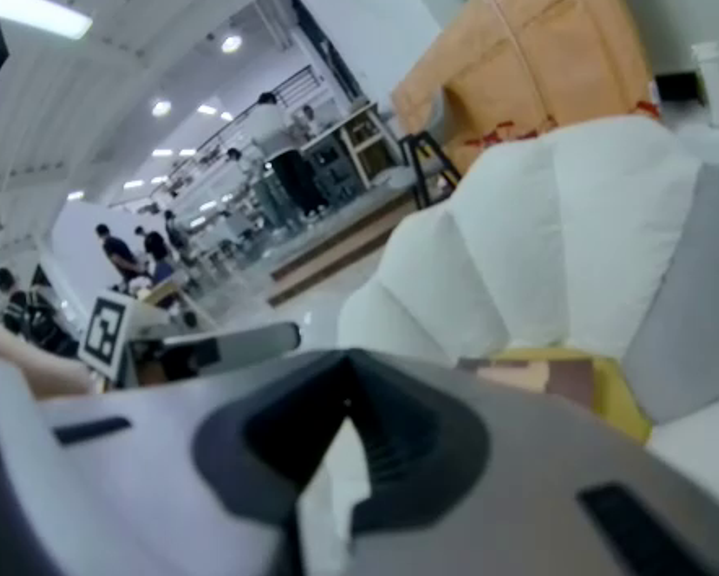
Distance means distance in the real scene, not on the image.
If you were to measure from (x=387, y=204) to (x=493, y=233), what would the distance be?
1695mm

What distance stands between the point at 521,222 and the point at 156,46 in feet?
10.53

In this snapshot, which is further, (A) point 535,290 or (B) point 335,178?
(B) point 335,178

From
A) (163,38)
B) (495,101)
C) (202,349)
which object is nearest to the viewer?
(202,349)

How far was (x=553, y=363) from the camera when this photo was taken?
1.119 feet

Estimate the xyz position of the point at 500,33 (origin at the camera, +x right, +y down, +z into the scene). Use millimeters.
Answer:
(511, -833, 492)

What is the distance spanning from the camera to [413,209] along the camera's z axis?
5.883 feet

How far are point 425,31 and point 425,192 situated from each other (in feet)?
2.96

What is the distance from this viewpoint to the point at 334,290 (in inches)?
67.64

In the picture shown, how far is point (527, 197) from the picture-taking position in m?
0.35

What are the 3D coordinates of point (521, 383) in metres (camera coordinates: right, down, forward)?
(0.255, 0.161, 0.358)

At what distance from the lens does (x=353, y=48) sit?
1.81 m

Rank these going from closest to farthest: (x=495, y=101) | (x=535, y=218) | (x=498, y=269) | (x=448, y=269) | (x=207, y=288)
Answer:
(x=535, y=218)
(x=498, y=269)
(x=448, y=269)
(x=495, y=101)
(x=207, y=288)

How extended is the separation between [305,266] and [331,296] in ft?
2.04

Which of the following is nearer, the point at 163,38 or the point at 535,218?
the point at 535,218

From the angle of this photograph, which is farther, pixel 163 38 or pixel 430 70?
pixel 163 38

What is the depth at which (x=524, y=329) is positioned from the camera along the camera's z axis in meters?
0.45

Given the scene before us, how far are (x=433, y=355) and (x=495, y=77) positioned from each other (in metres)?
1.05

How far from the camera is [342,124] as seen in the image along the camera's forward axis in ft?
6.63

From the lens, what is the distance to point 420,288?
516mm

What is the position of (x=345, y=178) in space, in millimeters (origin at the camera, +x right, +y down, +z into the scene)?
(-155, -1264, 2635)

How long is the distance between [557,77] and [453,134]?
577 millimetres

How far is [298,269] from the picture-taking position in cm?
219.7
